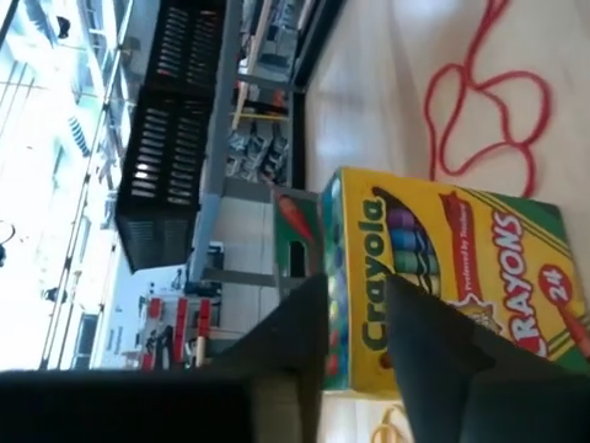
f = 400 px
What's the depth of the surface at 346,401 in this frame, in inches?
Roughly 13.1 in
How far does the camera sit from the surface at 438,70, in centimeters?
Roughly 25.9 cm
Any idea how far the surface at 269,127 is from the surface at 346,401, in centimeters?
Roughly 261.5 cm
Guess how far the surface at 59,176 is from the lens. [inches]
Roughly 136.2 in
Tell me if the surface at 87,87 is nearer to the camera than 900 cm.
Yes
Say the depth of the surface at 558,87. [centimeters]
Roughly 16.3 cm
